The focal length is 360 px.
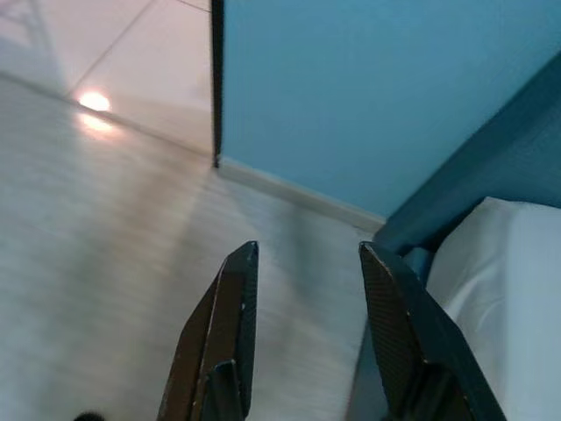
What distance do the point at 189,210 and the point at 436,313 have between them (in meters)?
0.811

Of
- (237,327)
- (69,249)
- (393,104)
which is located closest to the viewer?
(237,327)

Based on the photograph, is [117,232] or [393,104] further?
[117,232]

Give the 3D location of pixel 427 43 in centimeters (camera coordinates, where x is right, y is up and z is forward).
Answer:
(18.5, 20.5, 44.9)

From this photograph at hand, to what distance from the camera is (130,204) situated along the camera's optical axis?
836mm

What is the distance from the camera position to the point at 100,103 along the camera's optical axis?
932mm

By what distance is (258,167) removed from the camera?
2.747ft

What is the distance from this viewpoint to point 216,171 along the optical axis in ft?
2.974

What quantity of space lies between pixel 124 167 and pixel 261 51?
0.496 meters

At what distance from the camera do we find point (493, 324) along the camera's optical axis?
1.345 feet

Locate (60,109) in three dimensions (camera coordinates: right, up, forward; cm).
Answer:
(-55.6, 24.7, 90.5)

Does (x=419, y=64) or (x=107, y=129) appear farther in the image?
(x=107, y=129)

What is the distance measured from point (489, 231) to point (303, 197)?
45.8cm

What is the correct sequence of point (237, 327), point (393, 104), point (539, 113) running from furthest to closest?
point (393, 104), point (539, 113), point (237, 327)

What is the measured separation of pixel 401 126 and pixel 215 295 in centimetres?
56.2

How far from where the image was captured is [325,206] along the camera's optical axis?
2.855ft

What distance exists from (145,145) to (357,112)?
562 mm

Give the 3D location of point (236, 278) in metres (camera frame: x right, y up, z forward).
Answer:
(-0.010, -0.017, 0.086)

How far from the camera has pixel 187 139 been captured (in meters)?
0.931

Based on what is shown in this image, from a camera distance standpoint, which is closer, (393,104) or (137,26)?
(393,104)

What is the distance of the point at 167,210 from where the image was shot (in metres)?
0.841

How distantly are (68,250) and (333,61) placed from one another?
0.689 metres

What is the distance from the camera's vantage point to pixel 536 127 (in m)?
0.410
